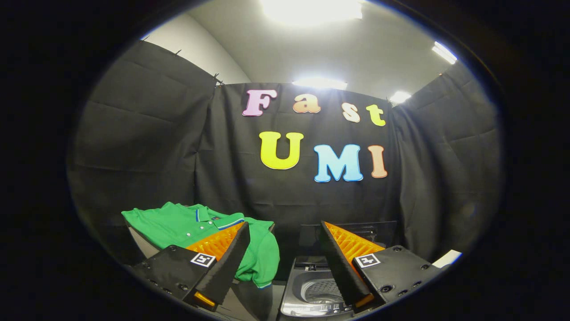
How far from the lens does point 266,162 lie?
102.3cm

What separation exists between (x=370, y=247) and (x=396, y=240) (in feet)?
3.99

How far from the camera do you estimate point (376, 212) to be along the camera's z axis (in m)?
0.93

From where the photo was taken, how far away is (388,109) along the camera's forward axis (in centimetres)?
113.2

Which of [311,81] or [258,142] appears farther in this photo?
[311,81]

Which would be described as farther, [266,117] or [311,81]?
[311,81]

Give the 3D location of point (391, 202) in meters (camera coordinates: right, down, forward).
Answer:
(0.822, 0.328, 0.925)

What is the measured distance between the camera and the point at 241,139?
1.01m

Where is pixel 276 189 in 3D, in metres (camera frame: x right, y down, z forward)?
(-0.081, 0.179, 0.986)

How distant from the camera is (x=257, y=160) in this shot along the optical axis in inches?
40.31

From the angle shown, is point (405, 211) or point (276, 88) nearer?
point (405, 211)

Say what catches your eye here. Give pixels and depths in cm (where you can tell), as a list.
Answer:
- green polo shirt (187, 225): 27.8 cm
- small grey top-load washing machine (311, 292)

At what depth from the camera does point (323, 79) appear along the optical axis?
2273 mm

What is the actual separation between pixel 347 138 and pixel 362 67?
2.02 meters

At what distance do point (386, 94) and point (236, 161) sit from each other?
333.3cm

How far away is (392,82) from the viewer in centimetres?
182.7

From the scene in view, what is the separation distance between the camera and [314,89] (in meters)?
1.19

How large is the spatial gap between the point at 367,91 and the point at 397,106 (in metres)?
1.81
